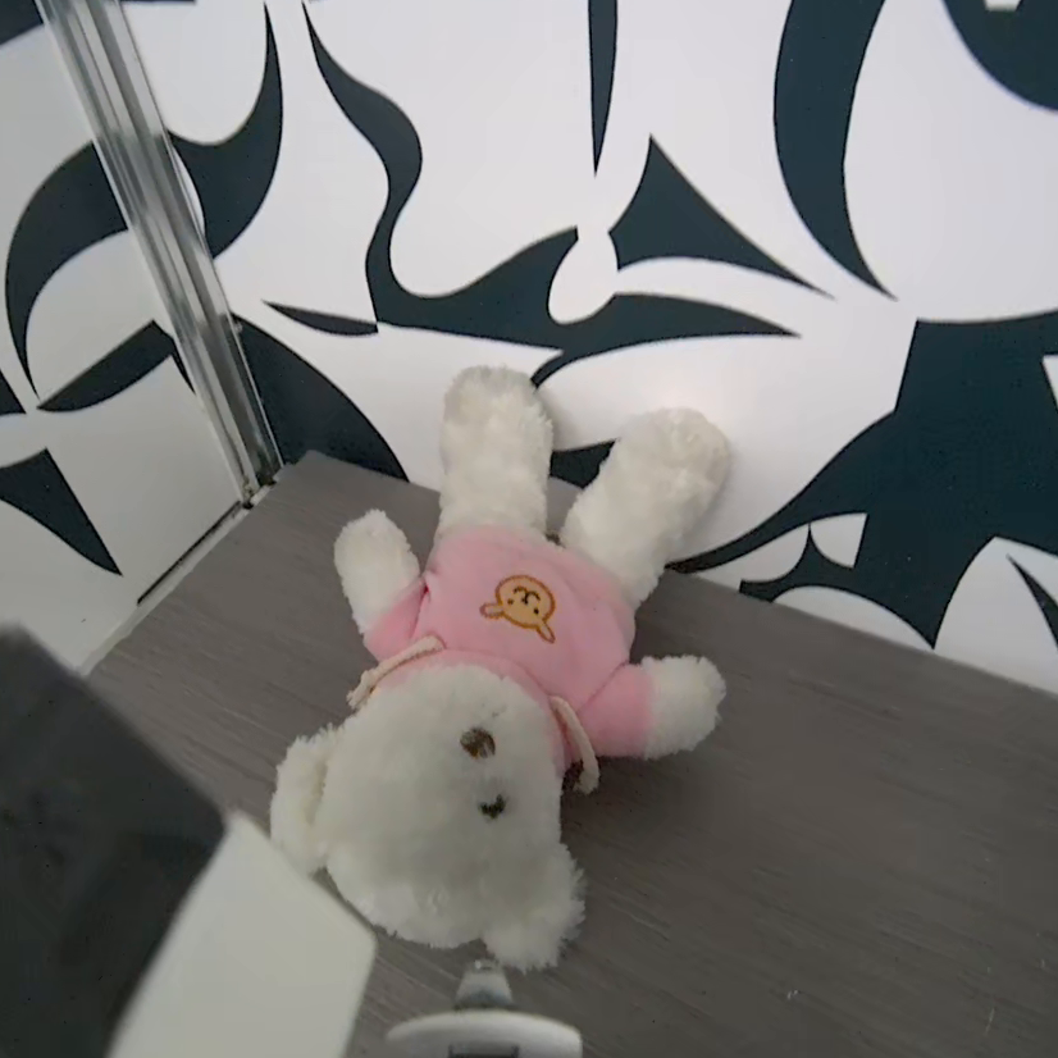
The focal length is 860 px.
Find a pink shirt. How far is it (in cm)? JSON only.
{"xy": [521, 609], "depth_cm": 43.6}
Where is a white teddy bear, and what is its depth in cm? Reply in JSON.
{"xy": [505, 689], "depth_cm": 38.9}
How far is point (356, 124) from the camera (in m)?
0.493
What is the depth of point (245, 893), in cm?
7.6
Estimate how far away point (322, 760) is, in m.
0.403
